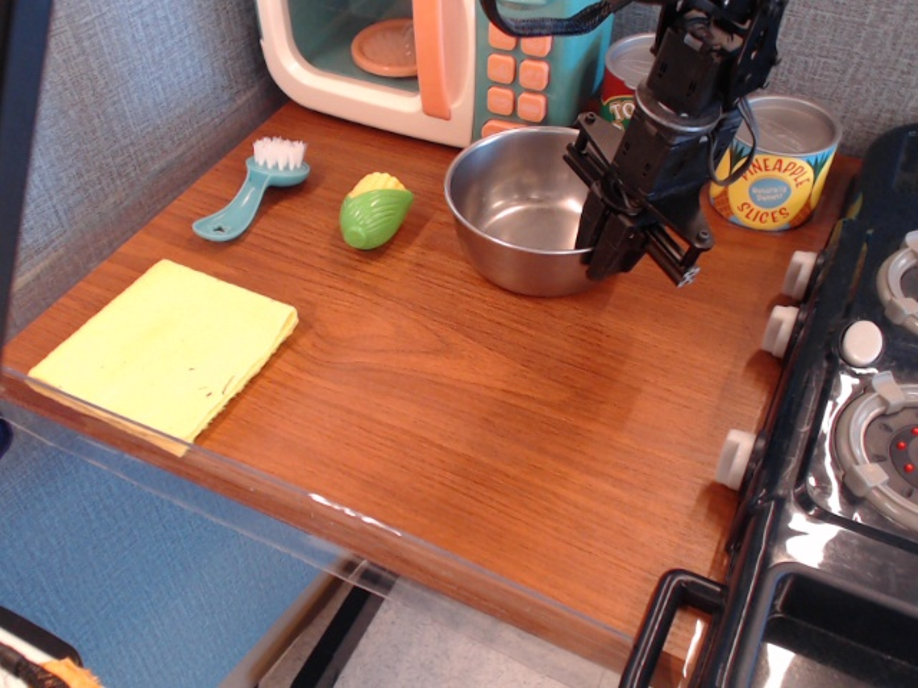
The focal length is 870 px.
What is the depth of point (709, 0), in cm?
32.8
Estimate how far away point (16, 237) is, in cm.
14.7
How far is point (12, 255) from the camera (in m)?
0.15
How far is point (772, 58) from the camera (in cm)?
38.6
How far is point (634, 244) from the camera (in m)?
0.44
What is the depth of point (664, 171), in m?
0.42
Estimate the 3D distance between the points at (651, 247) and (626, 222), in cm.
1.8
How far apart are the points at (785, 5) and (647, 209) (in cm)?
11.5
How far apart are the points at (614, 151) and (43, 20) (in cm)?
34.5
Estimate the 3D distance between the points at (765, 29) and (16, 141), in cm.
30.8
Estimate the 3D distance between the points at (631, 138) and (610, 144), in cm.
2.8
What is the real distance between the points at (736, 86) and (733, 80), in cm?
0.8
